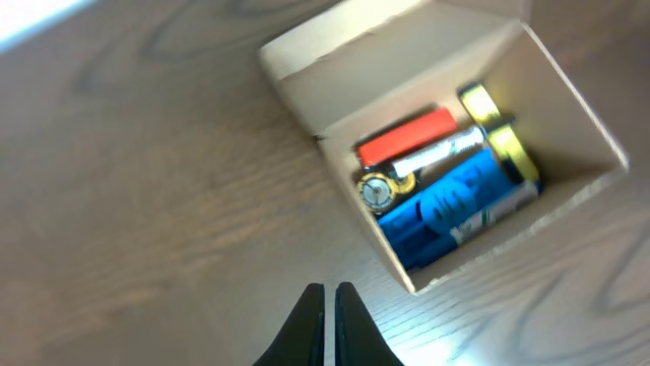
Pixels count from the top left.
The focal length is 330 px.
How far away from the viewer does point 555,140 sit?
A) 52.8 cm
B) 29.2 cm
B
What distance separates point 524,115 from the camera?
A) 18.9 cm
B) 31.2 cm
B
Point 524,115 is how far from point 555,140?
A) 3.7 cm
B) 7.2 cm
A
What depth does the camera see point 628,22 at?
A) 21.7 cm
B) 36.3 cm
B
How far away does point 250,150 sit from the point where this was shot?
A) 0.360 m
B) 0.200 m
A
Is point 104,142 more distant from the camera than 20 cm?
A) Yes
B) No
A
